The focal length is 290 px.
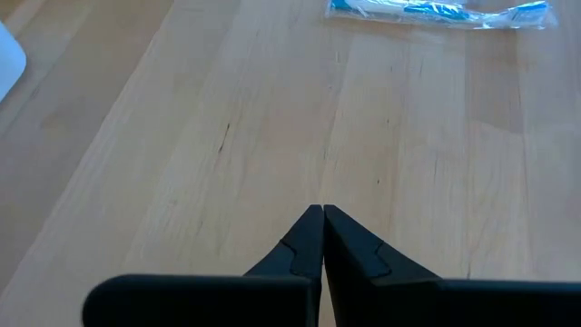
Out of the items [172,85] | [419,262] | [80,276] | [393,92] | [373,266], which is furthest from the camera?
[393,92]

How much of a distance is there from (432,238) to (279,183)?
0.099 m

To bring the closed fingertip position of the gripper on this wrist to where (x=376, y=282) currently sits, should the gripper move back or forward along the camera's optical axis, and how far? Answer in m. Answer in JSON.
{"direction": "back", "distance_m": 0.053}

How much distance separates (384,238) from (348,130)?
74mm

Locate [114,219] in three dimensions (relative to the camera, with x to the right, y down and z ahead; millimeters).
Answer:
(-98, 29, 160)

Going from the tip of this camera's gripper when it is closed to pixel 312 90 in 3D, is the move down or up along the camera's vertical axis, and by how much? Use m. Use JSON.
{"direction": "up", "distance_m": 0.073}

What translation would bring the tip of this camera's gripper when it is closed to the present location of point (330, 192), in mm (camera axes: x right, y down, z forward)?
(13, -3, 72)

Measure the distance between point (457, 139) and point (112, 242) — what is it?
0.750 feet

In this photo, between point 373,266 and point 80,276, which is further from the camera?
point 80,276

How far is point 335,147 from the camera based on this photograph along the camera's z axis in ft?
0.635

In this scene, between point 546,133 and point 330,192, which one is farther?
point 546,133

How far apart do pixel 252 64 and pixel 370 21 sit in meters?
0.109

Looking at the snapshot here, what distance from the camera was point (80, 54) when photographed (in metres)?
0.195

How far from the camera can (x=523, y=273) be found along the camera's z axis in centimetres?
17.8

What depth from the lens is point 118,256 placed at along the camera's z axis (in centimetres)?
15.3

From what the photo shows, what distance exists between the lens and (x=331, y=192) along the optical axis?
18.2 centimetres

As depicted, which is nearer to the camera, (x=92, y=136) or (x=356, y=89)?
(x=92, y=136)

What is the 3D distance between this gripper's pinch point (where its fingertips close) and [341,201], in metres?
0.074

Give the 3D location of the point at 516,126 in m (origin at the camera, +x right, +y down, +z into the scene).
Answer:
(0.170, -0.030, 0.220)

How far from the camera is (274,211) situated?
17.3 cm

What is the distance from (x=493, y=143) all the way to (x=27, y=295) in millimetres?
294

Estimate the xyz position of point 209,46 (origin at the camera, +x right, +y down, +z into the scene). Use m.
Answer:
(-0.061, -0.087, 0.211)

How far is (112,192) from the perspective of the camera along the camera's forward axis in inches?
6.49

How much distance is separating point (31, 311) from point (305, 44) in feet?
0.743

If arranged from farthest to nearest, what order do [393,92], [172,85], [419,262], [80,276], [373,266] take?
[393,92], [172,85], [419,262], [80,276], [373,266]

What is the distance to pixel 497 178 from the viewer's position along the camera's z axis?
201 mm

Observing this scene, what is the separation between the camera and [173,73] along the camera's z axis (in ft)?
0.654
